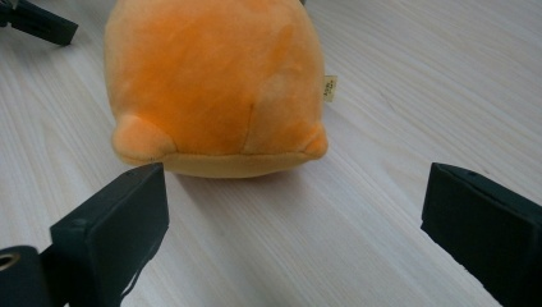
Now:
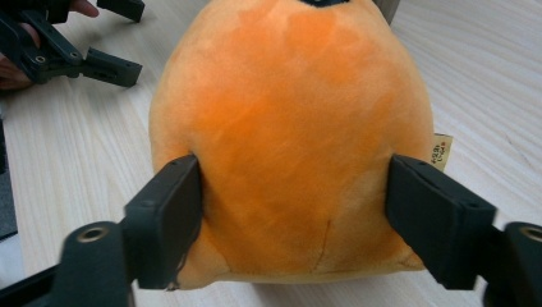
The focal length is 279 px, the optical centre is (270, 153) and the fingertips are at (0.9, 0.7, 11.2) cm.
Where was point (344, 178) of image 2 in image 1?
[261, 75]
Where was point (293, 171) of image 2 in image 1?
[226, 66]
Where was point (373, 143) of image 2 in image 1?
[281, 55]
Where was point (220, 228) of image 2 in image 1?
[169, 113]
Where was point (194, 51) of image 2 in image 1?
out of view
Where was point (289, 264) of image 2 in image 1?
[223, 143]
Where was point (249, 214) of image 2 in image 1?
[194, 99]
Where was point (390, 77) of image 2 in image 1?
[291, 15]
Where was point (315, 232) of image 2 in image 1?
[242, 113]
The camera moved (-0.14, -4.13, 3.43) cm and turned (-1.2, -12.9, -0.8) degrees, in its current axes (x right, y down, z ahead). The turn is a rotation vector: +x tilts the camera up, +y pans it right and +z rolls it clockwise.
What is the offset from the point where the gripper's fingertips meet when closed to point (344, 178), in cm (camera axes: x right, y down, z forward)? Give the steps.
Same point in image 1: (261, 75)
Lens distortion: small
With the camera's turn undone = (261, 75) rotated by (1.2, 12.9, 0.8) degrees = (326, 67)
Shift in y = 67 - 178 = -111 px
Pixels from centre = 67 - 153 = -86 px
Depth = (focal length · move down - pixels from centre · move ahead) / shift = (279 · (-4.13) - (-86) · 3.43) / (-111) = (-1152.27 - (-294.98)) / (-111) = -857.29 / (-111) = 7.7 cm
Right of the camera = (x - centre x) · depth / focal length = (344 - 270) · 7.7 / 279 = 2.0 cm
Down from the camera = (y - centre y) · depth / focal length = (178 - 153) · 7.7 / 279 = 0.7 cm
From the fingertips = (right, down, depth) - fingertips = (2.0, 0.7, 7.7) - (0.9, 0.7, 11.2) = (1.1, 0.0, -3.5) cm
Is that point where the fingertips would close? maybe
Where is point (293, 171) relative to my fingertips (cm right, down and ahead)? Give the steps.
Same point in image 1: (226, 66)
Lens distortion: small
With the camera's turn undone = (226, 66) rotated by (1.2, 12.9, 0.8) degrees = (290, 60)
Shift in y = 60 - 171 = -111 px
Pixels from centre = 60 - 153 = -93 px
Depth = (focal length · move down - pixels from centre · move ahead) / shift = (279 · (-4.13) - (-93) · 3.43) / (-111) = (-1152.27 - (-318.99)) / (-111) = -833.28 / (-111) = 7.5 cm
Right of the camera = (x - centre x) · depth / focal length = (293 - 270) · 7.5 / 279 = 0.6 cm
Down from the camera = (y - centre y) · depth / focal length = (171 - 153) · 7.5 / 279 = 0.5 cm
From the fingertips = (right, down, depth) - fingertips = (0.6, 0.5, 7.5) - (0.9, 0.7, 11.2) = (-0.3, -0.2, -3.7) cm
Is that point where the fingertips would close? maybe
